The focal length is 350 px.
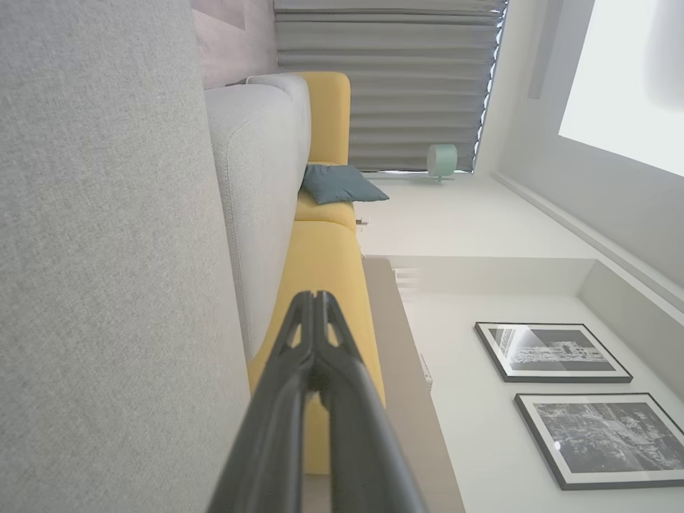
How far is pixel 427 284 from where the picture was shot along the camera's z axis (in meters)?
2.23

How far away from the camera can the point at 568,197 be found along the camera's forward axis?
286.3 cm

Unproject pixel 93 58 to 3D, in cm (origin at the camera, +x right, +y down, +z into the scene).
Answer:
(-13.6, -11.0, 18.0)

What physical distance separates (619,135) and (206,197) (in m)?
2.89

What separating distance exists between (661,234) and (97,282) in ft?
8.84

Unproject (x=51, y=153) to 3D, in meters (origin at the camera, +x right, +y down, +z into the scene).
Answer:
(-0.135, -0.048, 0.150)

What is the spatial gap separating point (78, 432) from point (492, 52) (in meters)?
4.17

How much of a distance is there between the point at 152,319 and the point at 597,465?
61.22 inches

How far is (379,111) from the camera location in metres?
3.63

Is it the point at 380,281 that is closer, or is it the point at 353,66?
the point at 380,281

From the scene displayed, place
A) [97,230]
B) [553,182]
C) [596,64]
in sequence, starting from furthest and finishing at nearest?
[553,182] > [596,64] > [97,230]

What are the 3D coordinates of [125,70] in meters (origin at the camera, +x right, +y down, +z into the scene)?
(-0.137, -0.118, 0.211)

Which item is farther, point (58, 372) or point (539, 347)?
point (539, 347)

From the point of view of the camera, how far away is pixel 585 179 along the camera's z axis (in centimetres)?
270.8

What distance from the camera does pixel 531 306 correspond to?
217.4 cm

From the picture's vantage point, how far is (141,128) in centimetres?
22.7

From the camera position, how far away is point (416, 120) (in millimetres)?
3694

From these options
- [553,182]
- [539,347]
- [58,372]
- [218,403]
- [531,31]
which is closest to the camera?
[58,372]

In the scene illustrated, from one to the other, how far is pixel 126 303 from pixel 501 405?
161.0 cm

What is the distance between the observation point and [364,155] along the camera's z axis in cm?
384.4

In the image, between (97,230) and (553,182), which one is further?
(553,182)

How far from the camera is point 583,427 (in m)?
1.34

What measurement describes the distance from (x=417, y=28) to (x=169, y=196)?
3748 mm
